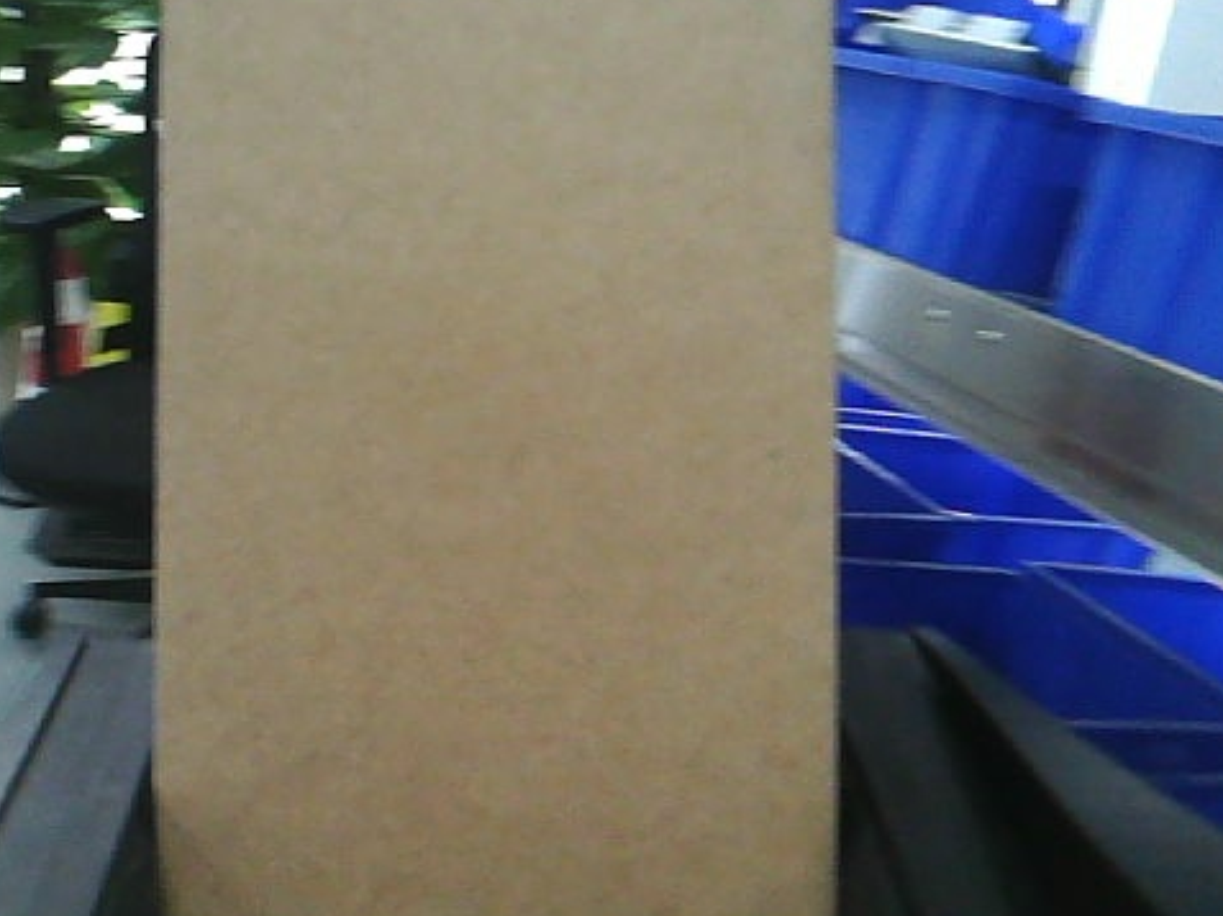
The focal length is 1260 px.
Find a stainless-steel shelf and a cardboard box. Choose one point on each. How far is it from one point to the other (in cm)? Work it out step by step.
Stainless-steel shelf: at (1044, 401), depth ≈ 88.4 cm
Cardboard box: at (503, 388), depth ≈ 8.7 cm
Gap across the image ≈ 39.3 cm
Depth gap = 88.4 - 8.7 = 79.7 cm
Total distance = sqrt(gap across the image^2 + depth gap^2) = sqrt(39.3^2 + 79.7^2) = 88.9 cm
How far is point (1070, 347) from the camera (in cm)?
86.2
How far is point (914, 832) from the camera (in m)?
0.081
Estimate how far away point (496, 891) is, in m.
0.086
